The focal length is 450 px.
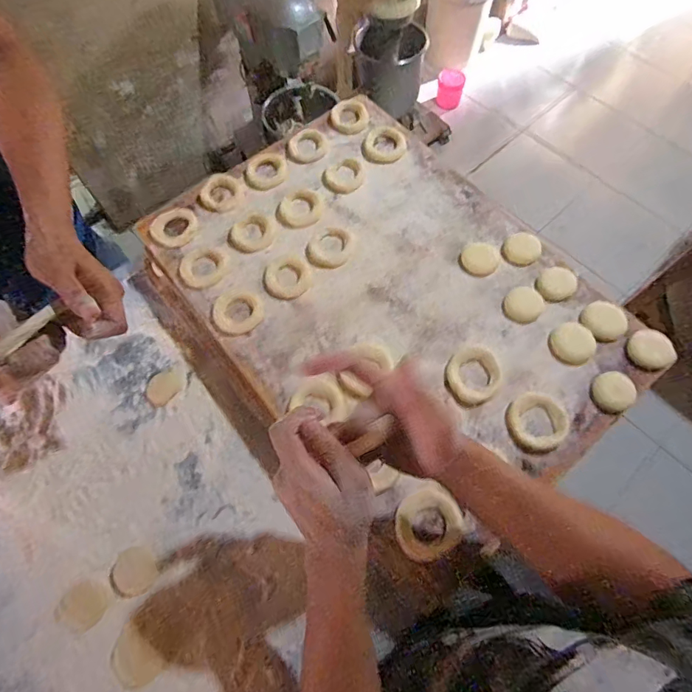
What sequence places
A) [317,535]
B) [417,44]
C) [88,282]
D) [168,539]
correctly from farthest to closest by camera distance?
[417,44], [168,539], [88,282], [317,535]

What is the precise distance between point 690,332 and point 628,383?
123.2 centimetres

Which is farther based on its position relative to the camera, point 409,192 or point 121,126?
point 121,126

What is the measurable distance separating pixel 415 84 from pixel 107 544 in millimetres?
1754

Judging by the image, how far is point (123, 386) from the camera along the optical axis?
2.011 ft

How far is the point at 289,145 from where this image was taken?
2.284 feet

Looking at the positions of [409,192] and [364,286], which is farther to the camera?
[409,192]

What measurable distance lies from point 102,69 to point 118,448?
5.333 ft

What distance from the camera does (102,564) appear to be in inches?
20.02

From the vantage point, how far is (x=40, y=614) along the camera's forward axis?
0.49m

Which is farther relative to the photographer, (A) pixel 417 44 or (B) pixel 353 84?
(B) pixel 353 84

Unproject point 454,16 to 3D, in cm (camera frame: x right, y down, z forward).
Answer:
(47.4, -144.5, 195.4)

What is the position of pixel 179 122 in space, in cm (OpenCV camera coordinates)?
(-67.8, -91.0, 181.7)

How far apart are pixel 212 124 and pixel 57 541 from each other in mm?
1834

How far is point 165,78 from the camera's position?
5.614 feet

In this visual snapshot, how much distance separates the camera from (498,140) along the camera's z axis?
209.7cm

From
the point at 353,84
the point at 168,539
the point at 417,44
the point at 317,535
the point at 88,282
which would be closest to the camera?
the point at 317,535

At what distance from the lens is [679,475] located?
0.49m

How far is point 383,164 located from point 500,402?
1.279ft

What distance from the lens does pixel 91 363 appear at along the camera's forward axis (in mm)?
621

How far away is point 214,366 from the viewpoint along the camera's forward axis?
24.10 inches

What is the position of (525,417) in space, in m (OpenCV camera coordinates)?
(0.210, 0.084, 0.520)

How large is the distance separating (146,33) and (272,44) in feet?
1.86
